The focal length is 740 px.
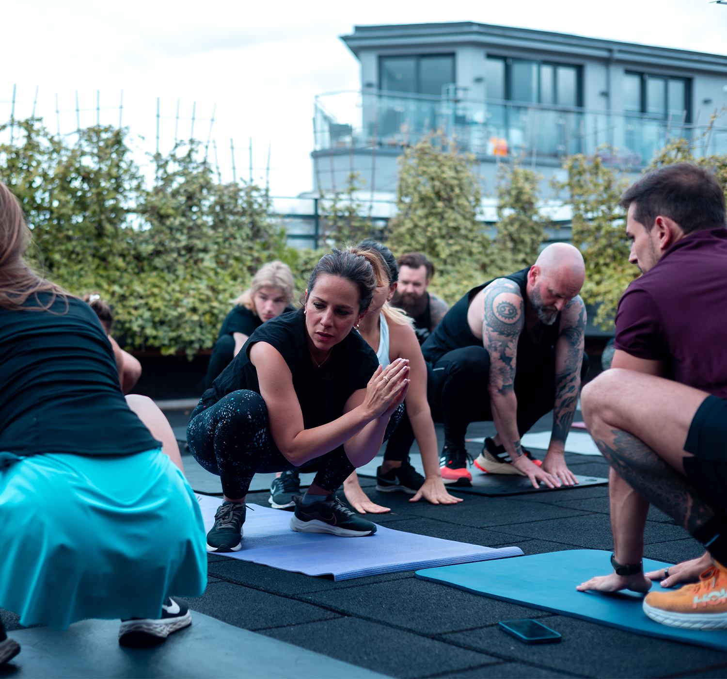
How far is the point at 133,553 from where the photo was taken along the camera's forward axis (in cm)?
137

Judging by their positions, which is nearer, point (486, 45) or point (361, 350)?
point (361, 350)

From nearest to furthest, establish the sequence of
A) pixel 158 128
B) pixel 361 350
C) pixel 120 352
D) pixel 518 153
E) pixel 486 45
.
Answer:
pixel 361 350 → pixel 120 352 → pixel 158 128 → pixel 518 153 → pixel 486 45

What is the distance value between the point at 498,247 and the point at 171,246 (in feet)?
12.3

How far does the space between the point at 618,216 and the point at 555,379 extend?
4.80 metres

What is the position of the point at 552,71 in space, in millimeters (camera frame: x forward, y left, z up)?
(15992, -4075, 5791)

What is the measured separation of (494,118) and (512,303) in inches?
365

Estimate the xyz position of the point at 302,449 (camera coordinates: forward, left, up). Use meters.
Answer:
(2.21, 0.18, -0.33)

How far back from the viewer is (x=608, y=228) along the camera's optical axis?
773 centimetres

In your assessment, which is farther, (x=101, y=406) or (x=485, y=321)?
(x=485, y=321)

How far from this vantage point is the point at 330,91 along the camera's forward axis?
10969mm

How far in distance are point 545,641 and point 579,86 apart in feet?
54.5

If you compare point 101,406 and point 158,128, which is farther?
point 158,128

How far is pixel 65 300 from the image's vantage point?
58.2 inches

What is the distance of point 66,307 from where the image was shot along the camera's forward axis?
57.6 inches

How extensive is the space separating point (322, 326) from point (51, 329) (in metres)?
0.96

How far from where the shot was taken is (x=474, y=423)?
609 centimetres

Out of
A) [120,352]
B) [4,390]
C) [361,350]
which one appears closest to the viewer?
[4,390]

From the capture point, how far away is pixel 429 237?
800 centimetres

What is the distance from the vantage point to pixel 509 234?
849cm

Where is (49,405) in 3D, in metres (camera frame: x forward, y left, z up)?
(1.36, 0.58, -0.12)

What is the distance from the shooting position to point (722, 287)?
1574mm

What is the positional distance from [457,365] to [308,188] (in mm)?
5382
